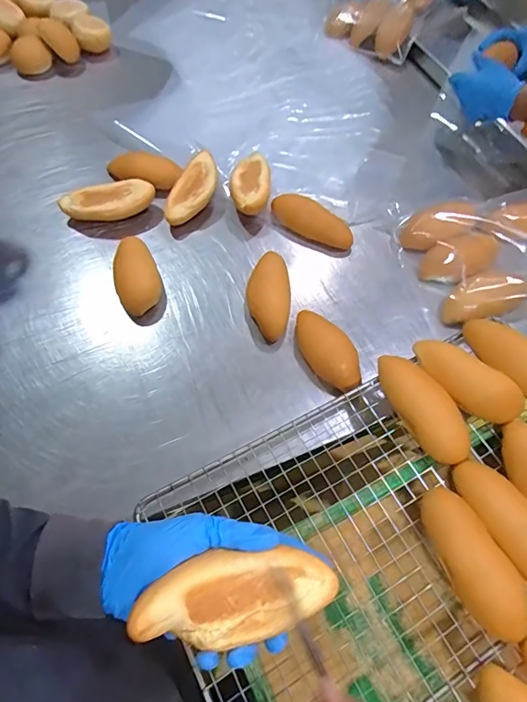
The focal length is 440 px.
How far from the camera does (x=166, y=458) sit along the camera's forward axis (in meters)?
0.564

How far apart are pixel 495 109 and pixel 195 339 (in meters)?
0.714

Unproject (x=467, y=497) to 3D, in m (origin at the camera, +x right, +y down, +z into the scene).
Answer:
(0.221, 0.159, 0.477)

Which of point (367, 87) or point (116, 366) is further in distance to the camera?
point (367, 87)

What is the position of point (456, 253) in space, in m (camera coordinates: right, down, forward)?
(0.288, -0.145, 0.657)

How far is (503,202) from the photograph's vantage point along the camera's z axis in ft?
2.427

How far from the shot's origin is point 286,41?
101.2 cm

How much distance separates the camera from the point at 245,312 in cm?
65.5

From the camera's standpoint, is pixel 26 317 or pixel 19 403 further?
pixel 26 317

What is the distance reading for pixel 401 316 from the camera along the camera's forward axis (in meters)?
0.660

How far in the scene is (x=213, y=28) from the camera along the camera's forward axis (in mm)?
1023

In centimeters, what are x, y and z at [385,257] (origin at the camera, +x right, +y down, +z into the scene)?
(19.9, -15.3, 71.7)

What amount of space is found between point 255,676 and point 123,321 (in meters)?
0.467

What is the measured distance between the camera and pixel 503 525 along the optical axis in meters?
0.455

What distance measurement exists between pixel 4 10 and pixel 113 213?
0.625m

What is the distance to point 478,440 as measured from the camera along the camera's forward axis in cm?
52.9

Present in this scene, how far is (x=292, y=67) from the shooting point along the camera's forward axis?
0.958 meters

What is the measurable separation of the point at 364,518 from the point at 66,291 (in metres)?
0.544

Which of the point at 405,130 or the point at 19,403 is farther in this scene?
the point at 405,130

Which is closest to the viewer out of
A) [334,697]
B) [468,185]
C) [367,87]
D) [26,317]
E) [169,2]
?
[334,697]

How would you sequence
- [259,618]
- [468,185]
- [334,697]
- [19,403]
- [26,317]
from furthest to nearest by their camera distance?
[468,185]
[26,317]
[19,403]
[259,618]
[334,697]

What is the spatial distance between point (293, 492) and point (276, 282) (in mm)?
314

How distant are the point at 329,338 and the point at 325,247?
0.609ft
